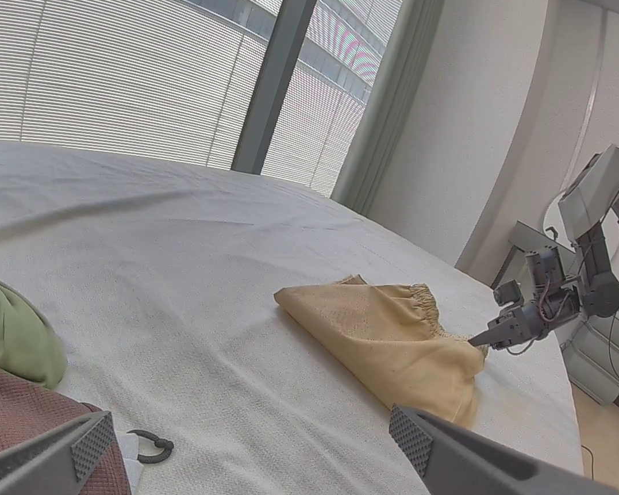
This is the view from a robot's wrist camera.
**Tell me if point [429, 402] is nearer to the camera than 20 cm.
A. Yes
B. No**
B

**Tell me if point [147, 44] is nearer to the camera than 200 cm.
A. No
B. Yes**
B

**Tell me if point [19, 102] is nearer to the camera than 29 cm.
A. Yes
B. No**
B

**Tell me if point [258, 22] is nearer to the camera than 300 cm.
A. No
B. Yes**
B

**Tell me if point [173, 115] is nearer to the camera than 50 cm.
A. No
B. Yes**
A

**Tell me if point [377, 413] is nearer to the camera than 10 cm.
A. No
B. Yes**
A

